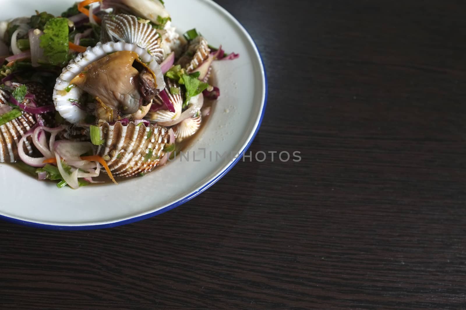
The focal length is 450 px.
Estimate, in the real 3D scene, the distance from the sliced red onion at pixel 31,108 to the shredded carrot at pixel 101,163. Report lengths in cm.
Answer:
4.7cm.
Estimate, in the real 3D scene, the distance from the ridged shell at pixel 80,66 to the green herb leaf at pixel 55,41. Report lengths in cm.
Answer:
3.8cm.
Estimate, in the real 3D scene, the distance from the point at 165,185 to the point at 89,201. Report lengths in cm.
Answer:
3.5cm.
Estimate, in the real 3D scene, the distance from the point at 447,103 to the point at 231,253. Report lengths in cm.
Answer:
18.3cm.
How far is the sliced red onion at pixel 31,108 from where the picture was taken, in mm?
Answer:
221mm.
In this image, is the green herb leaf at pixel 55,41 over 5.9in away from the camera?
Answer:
Yep.
